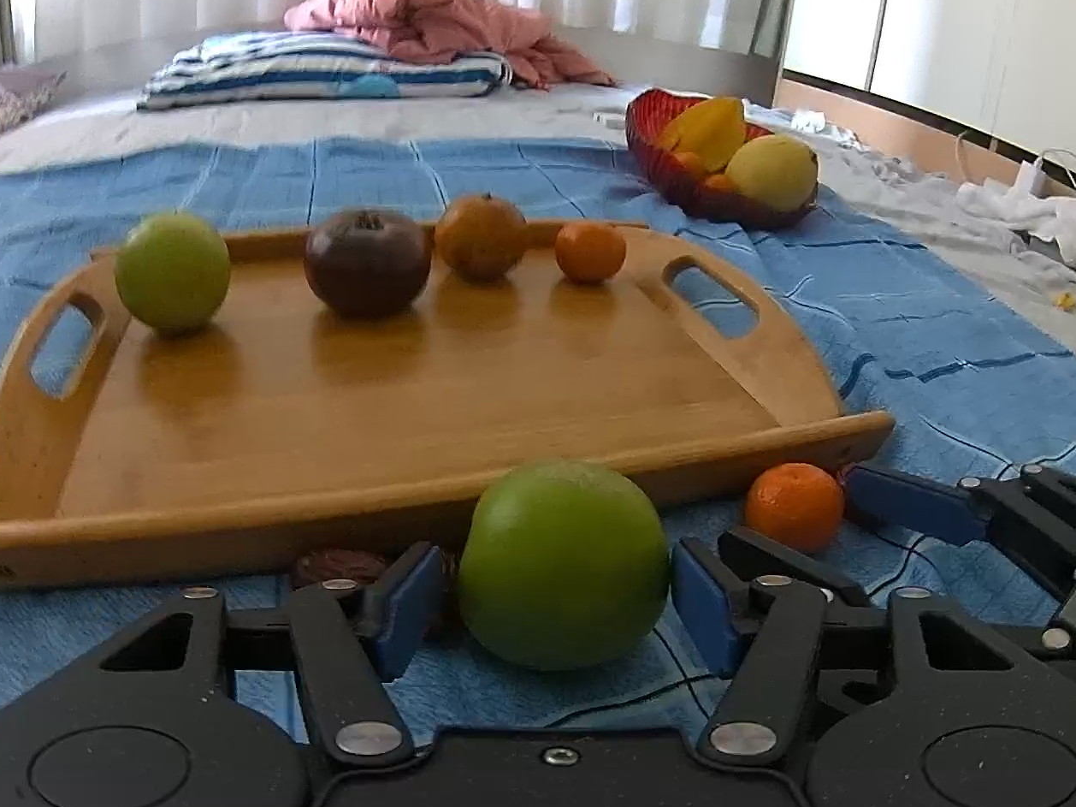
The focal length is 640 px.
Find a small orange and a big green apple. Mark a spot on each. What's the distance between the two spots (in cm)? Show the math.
Small orange: at (589, 252), depth ≈ 36.3 cm
Big green apple: at (565, 563), depth ≈ 15.0 cm
Offset in the image plane ≈ 12.5 cm
Depth offset = 36.3 − 15.0 = 21.3 cm
Distance = √(offset in the image plane² + depth offset²) = √(12.5² + 21.3²) = 24.7 cm
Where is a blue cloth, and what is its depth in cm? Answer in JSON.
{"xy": [948, 339], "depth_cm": 41.1}
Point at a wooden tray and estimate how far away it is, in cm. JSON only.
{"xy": [424, 407], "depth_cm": 25.5}
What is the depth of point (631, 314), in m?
0.351
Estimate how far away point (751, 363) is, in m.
0.304
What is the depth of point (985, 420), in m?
0.314
